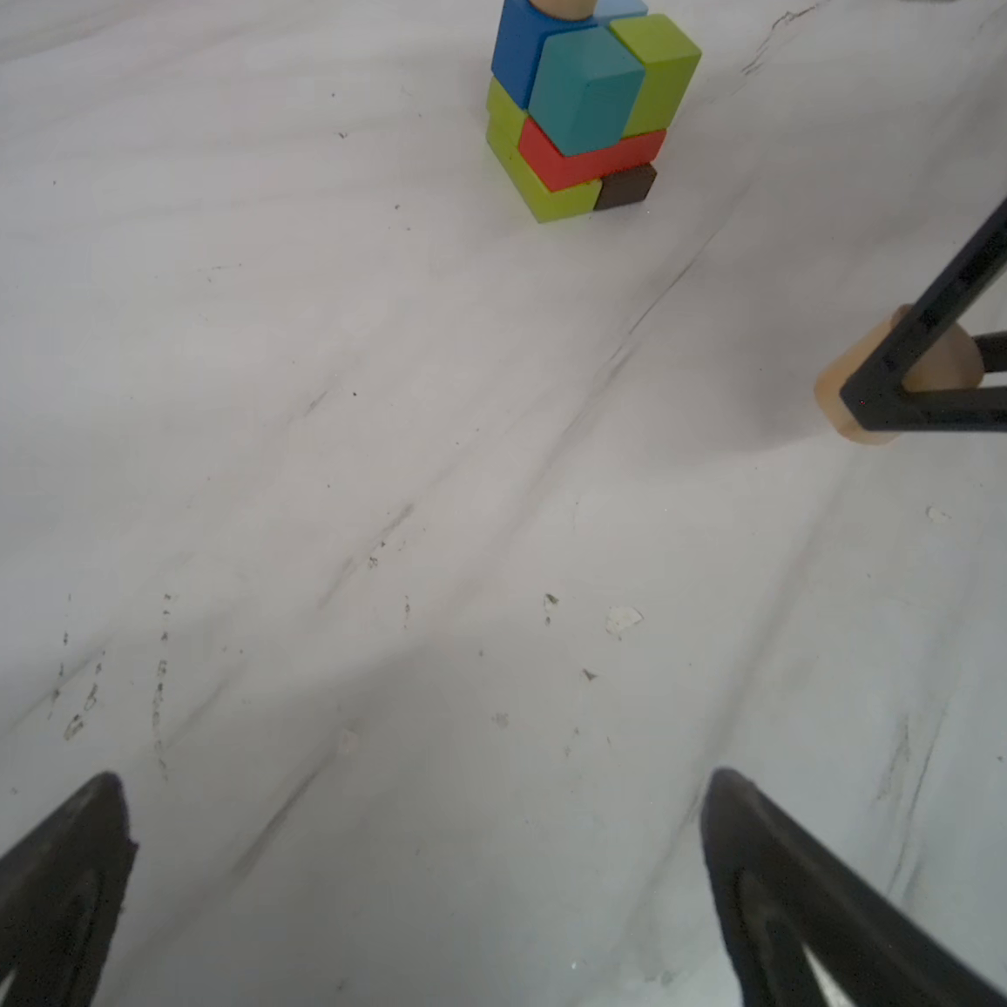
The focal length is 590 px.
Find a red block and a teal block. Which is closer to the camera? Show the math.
Red block: pixel (562, 170), depth ≈ 25.4 cm
Teal block: pixel (591, 76), depth ≈ 22.6 cm
Comparison: 22.6 < 25.4
Answer: teal block
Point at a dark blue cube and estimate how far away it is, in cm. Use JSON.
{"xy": [527, 28], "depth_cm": 24.3}
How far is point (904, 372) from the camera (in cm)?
16.1
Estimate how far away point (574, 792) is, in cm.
16.9
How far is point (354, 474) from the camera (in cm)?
20.7
